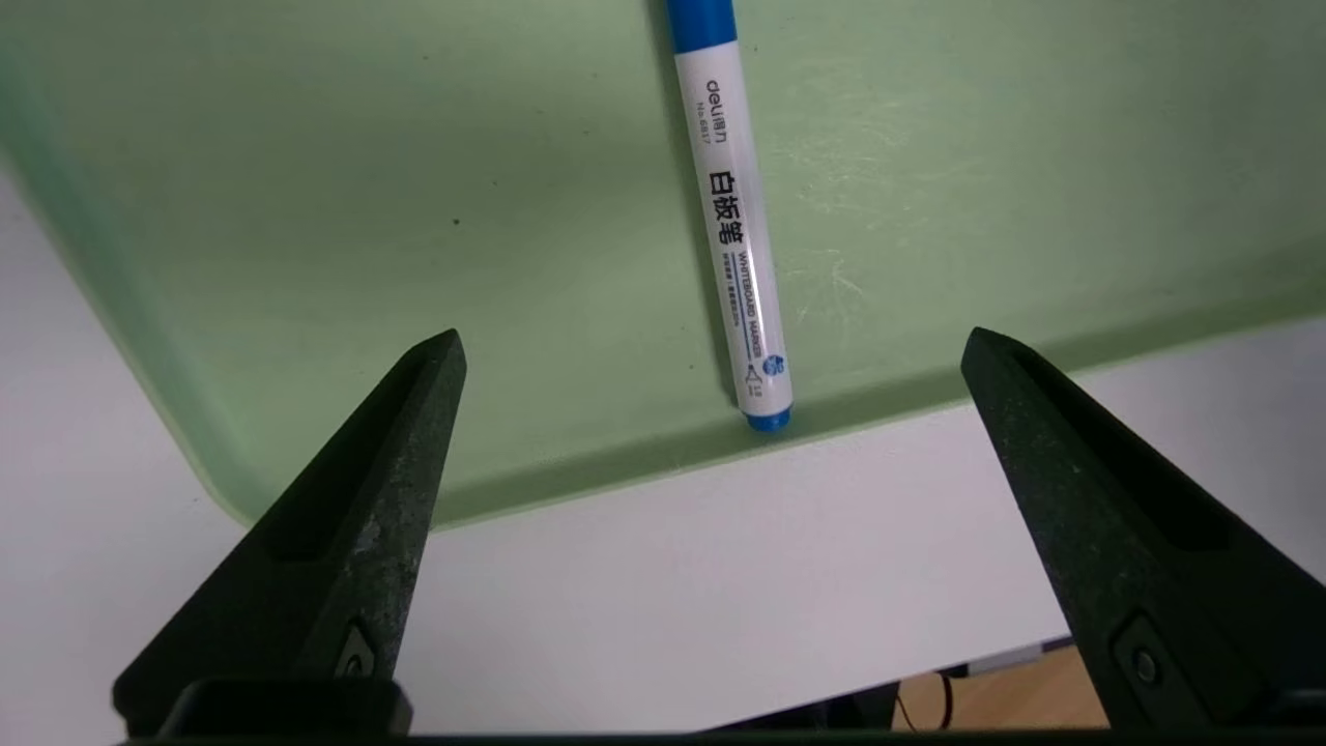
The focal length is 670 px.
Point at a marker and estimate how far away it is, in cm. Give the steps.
Location: (742, 239)
Endpoints: (705, 218), (763, 209)
Size in the image = √((763 - 705)² + (218 - 209)²) = 59 px
Actual size ≈ 1.5 cm
Depth = focal length · actual size / size in the image = 670 · 1.5 / 59 = 17.0 cm
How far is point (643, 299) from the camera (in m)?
0.191
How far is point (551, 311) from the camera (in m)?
0.189
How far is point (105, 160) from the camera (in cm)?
15.9
